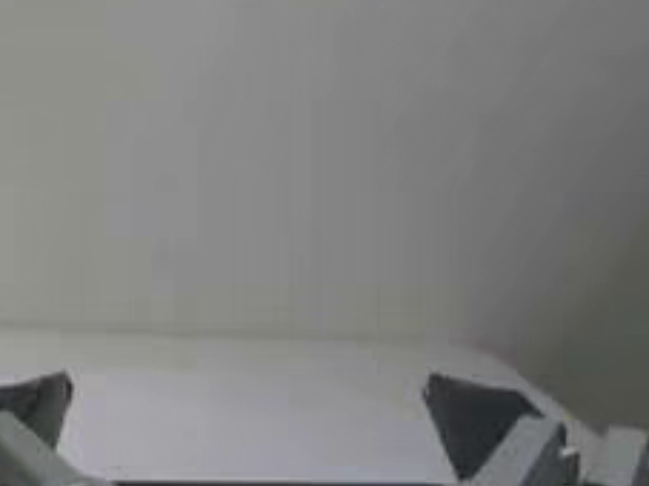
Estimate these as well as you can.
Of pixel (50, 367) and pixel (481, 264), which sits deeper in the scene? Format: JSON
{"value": "pixel (481, 264)"}
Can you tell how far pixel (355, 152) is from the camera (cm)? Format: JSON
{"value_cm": 70.6}
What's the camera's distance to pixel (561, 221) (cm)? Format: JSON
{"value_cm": 75.2}
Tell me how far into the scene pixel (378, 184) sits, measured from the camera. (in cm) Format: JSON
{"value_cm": 71.5}
